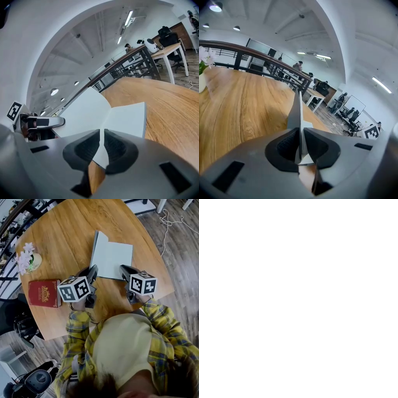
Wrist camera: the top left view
[request] Camera-to-point at (144, 82) range? I need it in cm.
[reply] approx. 26 centimetres
[request] What's the z-distance of the point at (68, 68) from the camera? I need it in cm.
[reply] approx. 426 centimetres
[request] closer to camera: the point at (81, 60) or the point at (138, 116)?
[reply] the point at (138, 116)
[request] Taking depth into account, what's the distance between the point at (153, 80) and the point at (144, 82)? I need it in cm.
[reply] approx. 5 centimetres
[request] Could you estimate how far the point at (153, 80) is from the camera? I need it in cm.
[reply] approx. 21 centimetres
[request] does the point at (102, 52) exceed 840 centimetres in distance from the camera
[reply] no
